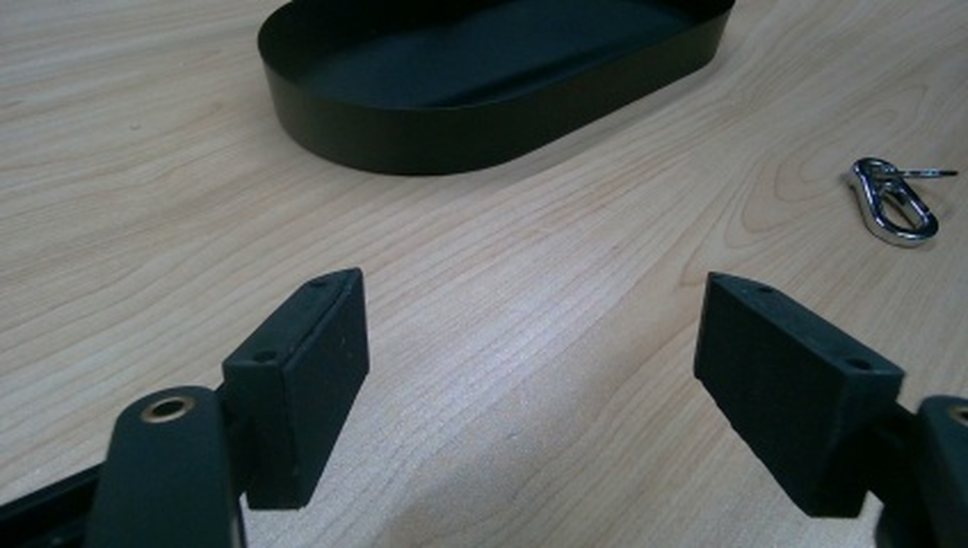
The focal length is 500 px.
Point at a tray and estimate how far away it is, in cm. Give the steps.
Pixel: (425, 87)
Edges: (270, 87), (658, 87)
Size in the image = 658 − 270 = 388 px
True size ≈ 19.5 cm
Depth = focal length × true size ÷ size in the image = 500 × 19.5 ÷ 388 = 25.1 cm
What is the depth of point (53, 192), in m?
0.197
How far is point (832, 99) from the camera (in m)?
0.273
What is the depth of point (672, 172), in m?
0.220
